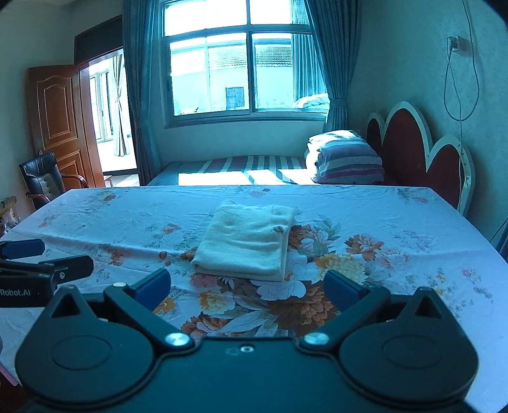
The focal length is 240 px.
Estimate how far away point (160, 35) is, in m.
1.817
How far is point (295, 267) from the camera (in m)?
0.483
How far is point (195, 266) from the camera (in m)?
0.480
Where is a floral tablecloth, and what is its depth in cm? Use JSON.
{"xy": [126, 222], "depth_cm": 69.3}
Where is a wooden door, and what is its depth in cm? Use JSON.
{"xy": [57, 117], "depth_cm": 182.4}
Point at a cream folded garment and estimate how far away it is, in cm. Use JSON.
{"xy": [246, 243], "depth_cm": 52.2}
